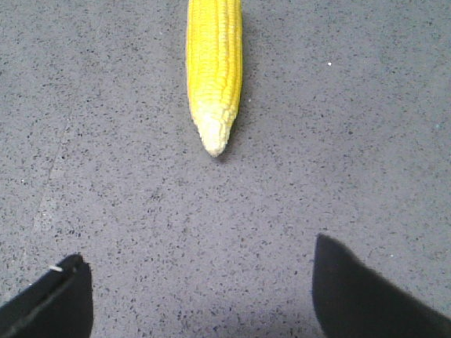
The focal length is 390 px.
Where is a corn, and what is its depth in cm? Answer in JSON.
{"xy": [214, 14], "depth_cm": 33.0}
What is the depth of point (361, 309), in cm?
8.8
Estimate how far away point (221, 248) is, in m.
0.27
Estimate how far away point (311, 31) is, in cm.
38.8
